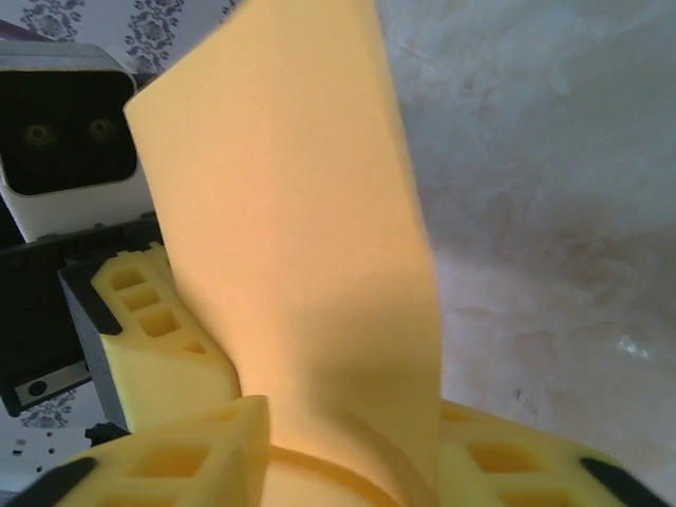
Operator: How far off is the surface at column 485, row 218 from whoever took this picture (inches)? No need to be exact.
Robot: Estimated at 9 in.
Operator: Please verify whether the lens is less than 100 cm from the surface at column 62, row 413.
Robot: Yep
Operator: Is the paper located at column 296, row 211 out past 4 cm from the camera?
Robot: Yep
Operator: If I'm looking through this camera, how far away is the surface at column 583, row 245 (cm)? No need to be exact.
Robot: Close to 17 cm.
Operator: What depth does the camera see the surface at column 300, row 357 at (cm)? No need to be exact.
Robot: Looks like 9 cm.
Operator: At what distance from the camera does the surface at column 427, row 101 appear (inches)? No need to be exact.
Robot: 11 in.
